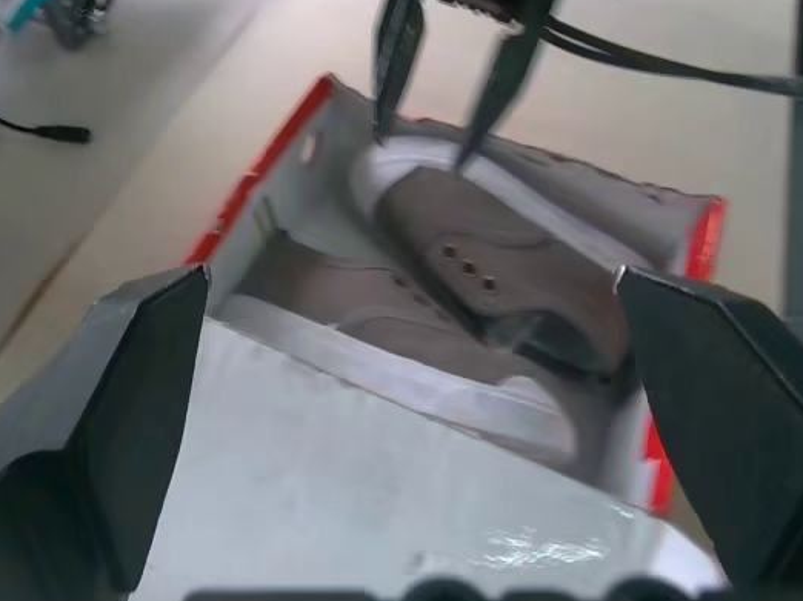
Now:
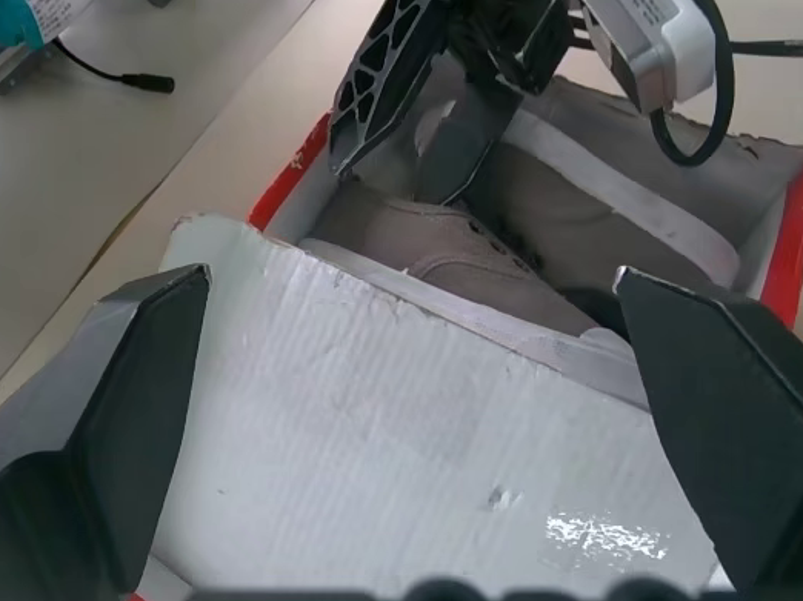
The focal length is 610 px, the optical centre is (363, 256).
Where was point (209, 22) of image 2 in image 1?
[126, 66]
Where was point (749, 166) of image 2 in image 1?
[654, 212]
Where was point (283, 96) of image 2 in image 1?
[205, 142]
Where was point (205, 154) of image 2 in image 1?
[126, 208]
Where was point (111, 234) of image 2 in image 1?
[32, 298]
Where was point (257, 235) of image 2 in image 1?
hidden
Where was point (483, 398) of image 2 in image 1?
[403, 467]
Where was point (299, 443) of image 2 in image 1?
[227, 519]
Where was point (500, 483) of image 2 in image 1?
[424, 548]
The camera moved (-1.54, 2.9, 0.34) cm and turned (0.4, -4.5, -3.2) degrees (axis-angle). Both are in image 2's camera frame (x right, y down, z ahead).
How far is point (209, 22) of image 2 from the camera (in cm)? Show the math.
In image 1: (126, 66)
Lens distortion: small
Without the rotation = (126, 66) rotated by (-0.4, 4.5, 3.2) degrees = (190, 64)
Parallax in y = 64 − 22 = 42 px
Pixels from centre = 64 − 256 = -192 px
Depth = (focal length × move down − pixels from centre × move ahead) / parallax = (610 × 2.9 − (-192) × 0.34) / 42 = (1769 − (-65.28)) / 42 = 1834.28 / 42 = 43.7 cm
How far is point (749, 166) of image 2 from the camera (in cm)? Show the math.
In image 1: (654, 212)
Lens distortion: small
Without the rotation = (654, 212) rotated by (-0.4, 4.5, 3.2) degrees = (717, 233)
Parallax in y = 233 − 166 = 67 px
Pixels from centre = 233 − 256 = -23 px
Depth = (focal length × move down − pixels from centre × move ahead) / parallax = (610 × 2.9 − (-23) × 0.34) / 67 = (1769 − (-7.82)) / 67 = 1776.82 / 67 = 26.5 cm
